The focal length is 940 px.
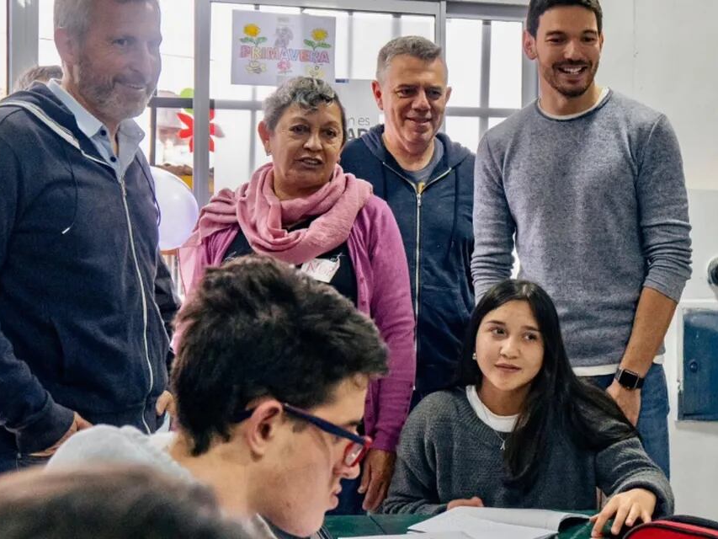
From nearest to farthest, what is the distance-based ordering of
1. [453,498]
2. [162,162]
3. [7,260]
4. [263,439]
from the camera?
[263,439] < [7,260] < [453,498] < [162,162]

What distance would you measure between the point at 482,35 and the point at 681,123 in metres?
0.89

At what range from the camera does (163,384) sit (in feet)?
5.97

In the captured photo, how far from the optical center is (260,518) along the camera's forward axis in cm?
106

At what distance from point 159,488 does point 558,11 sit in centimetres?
209

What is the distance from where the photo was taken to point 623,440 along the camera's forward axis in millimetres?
2071

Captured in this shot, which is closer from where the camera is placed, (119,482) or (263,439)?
(119,482)

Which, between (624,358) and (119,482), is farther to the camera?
(624,358)

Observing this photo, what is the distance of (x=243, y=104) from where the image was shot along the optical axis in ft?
12.1

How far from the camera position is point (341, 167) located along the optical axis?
250cm

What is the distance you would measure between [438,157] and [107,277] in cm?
117

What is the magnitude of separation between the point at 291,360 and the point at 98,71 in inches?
35.3

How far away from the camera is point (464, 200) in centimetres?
251

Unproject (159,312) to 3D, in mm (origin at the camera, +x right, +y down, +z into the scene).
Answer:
(-397, 86, 1862)

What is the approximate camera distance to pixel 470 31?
154 inches

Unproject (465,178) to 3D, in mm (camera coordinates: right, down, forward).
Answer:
(288, -248, 2539)

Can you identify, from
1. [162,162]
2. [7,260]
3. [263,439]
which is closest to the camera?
[263,439]

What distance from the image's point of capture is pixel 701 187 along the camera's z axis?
382 cm

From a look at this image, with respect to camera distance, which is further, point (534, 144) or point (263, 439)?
point (534, 144)

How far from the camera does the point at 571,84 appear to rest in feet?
7.28

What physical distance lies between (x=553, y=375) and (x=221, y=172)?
6.14ft

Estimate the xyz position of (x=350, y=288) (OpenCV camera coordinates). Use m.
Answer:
(-0.02, 0.05, 2.24)

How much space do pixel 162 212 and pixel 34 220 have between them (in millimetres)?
1577
